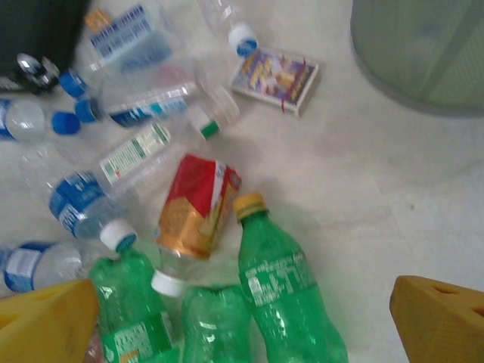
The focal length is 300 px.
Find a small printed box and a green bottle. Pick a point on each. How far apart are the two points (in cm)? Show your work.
Small printed box: pixel (280, 79), depth: about 32.7 cm
Green bottle: pixel (280, 285), depth: about 22.7 cm
Gap across the image: about 19.4 cm
Depth gap = 32.7 - 22.7 = 10.0 cm
Total distance = sqrt(gap across the image^2 + depth gap^2) = sqrt(19.4^2 + 10.0^2) = 21.8 cm
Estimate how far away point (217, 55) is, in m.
0.379
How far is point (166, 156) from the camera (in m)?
0.292
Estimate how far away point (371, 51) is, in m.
0.283
